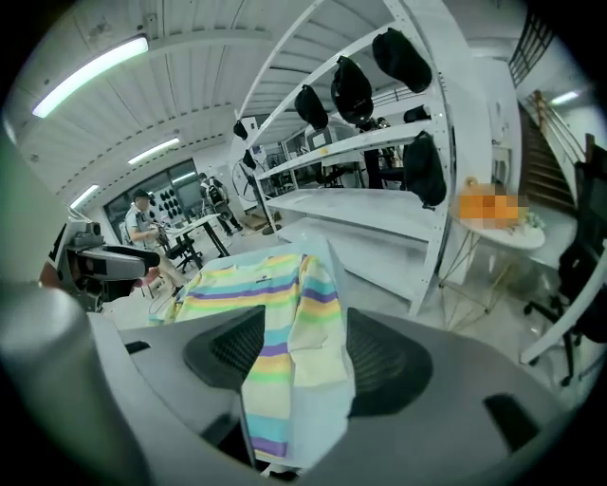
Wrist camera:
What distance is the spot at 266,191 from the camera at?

It's roughly 517.8 centimetres from the lens.

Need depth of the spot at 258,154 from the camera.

I'd estimate 472.6 centimetres.

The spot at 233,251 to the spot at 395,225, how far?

~253.5 centimetres

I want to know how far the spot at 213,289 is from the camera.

Depth: 45.6 centimetres.

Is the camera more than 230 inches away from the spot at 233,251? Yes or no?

No

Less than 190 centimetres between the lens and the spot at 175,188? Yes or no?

No

